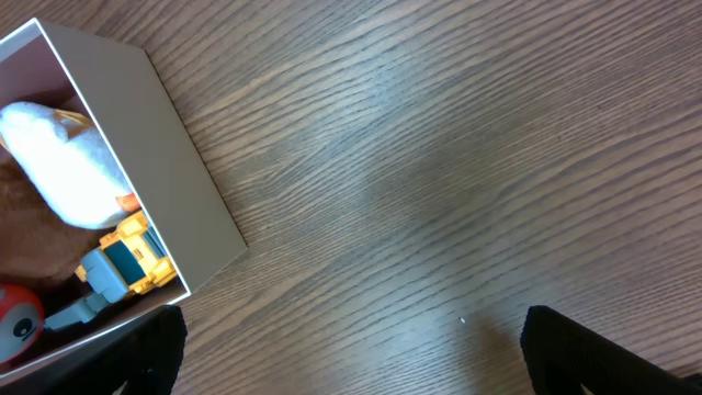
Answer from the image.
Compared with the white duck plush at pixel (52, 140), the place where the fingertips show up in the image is lower.
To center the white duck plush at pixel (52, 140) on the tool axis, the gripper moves 21cm left and 0cm up.
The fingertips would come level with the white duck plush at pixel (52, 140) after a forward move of 17cm.
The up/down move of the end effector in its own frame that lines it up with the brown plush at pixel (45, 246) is 7cm down.
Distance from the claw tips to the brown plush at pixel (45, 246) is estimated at 29cm.
